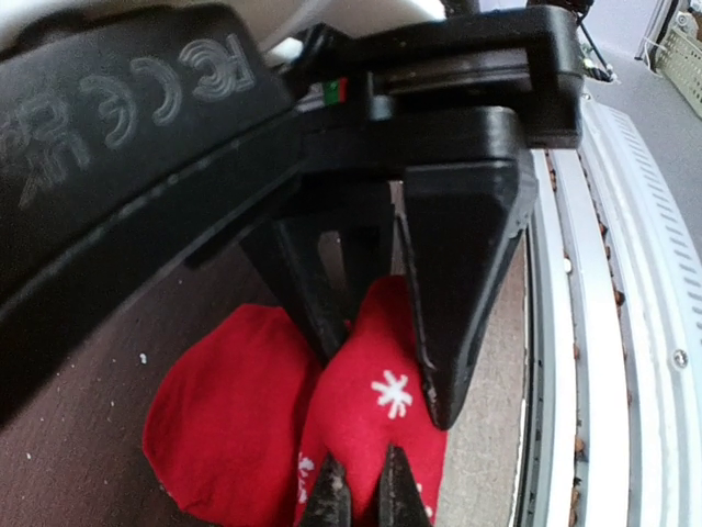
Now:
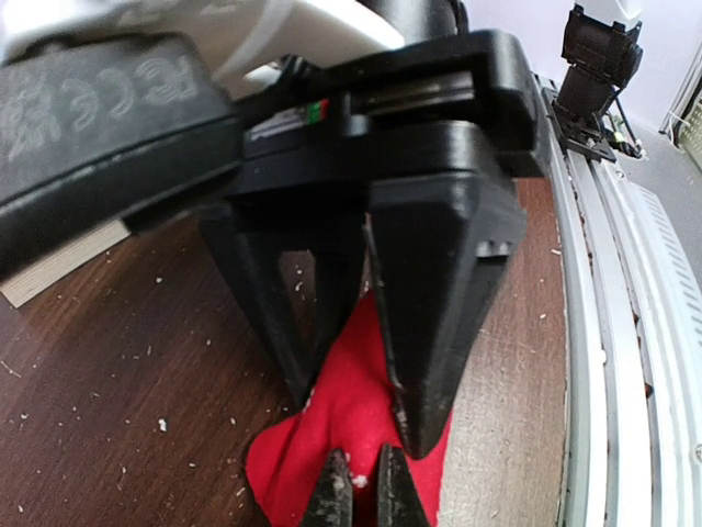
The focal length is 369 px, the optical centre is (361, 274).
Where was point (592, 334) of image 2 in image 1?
[554, 243]
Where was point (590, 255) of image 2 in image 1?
[552, 171]
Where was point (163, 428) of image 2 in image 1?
[144, 361]
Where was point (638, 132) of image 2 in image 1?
[610, 58]
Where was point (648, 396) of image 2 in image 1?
[620, 304]
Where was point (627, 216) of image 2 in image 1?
[594, 134]
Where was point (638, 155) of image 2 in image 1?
[609, 79]
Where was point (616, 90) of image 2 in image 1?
[580, 16]
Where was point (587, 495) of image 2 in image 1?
[555, 401]
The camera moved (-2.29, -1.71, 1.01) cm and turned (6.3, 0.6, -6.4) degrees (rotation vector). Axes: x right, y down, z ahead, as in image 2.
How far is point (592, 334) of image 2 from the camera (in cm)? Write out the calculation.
Same point in image 1: (554, 243)
Lens distortion: too large to triangulate
Depth ≈ 17.1 cm
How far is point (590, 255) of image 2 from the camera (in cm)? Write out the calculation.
Same point in image 1: (552, 171)
Lens distortion: too large to triangulate
Depth ≈ 22.0 cm
